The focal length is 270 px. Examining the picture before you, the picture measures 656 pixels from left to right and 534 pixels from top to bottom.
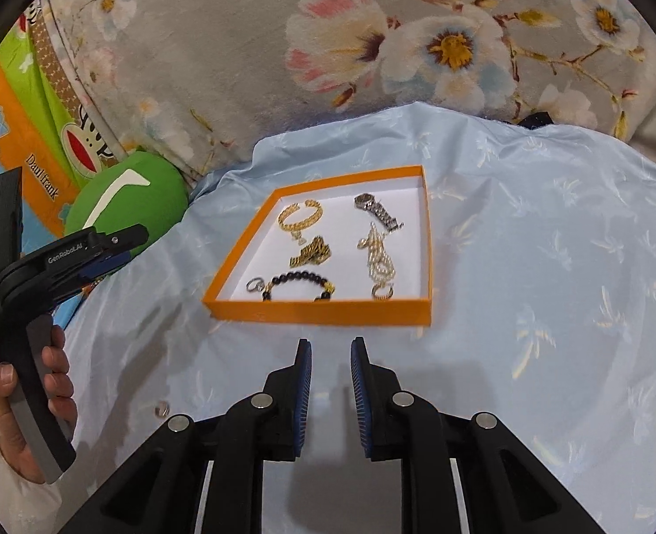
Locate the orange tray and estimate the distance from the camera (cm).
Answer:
(329, 313), 20.1 cm

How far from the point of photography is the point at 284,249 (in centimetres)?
31.3

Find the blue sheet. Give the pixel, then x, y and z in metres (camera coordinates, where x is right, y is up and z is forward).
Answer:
(528, 293), at (0.157, -0.019, 0.172)

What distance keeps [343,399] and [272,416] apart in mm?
108

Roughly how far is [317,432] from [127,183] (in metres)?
0.64

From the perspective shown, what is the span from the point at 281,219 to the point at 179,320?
183 mm

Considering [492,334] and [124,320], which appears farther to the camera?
[124,320]

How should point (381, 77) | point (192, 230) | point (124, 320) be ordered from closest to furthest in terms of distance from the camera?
point (124, 320)
point (381, 77)
point (192, 230)

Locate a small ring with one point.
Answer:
[162, 410]

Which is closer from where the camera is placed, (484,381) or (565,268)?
(484,381)

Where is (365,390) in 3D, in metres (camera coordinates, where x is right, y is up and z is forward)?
(0.012, -0.041, 0.083)

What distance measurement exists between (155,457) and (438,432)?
0.08 meters

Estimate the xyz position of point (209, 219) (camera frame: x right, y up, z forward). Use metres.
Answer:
(-0.205, 0.083, 0.439)

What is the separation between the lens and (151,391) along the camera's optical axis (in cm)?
21.1

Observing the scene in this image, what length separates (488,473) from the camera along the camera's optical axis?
4.2 centimetres

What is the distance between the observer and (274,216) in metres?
0.37

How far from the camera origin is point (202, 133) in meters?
0.48

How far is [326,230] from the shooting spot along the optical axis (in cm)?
31.6

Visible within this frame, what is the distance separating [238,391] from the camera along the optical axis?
0.19 m

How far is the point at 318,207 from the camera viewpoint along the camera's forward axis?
35.4cm
